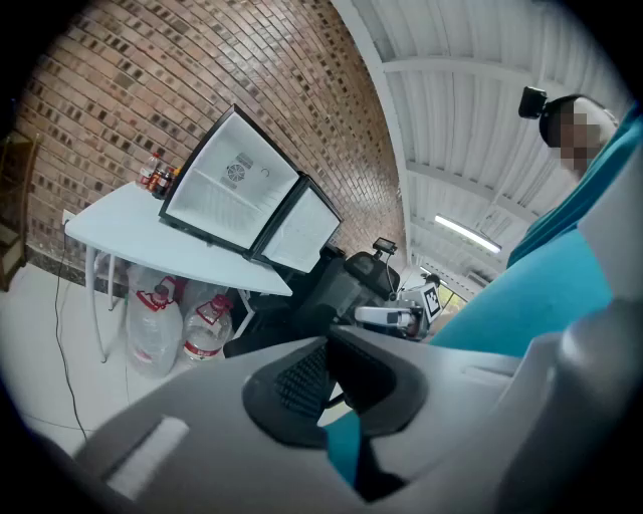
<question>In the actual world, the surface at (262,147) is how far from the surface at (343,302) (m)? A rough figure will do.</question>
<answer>0.90 m</answer>
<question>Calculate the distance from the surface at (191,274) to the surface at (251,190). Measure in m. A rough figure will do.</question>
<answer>0.54 m</answer>
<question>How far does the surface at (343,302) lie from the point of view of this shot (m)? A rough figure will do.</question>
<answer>0.89 m</answer>
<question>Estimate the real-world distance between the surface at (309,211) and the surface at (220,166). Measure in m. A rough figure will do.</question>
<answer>0.48 m</answer>
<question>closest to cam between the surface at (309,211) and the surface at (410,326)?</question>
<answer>the surface at (410,326)</answer>
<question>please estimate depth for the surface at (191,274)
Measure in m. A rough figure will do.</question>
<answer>0.33 m</answer>
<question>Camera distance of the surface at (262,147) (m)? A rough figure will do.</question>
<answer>0.51 m</answer>
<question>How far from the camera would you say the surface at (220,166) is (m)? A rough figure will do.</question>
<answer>0.55 m</answer>
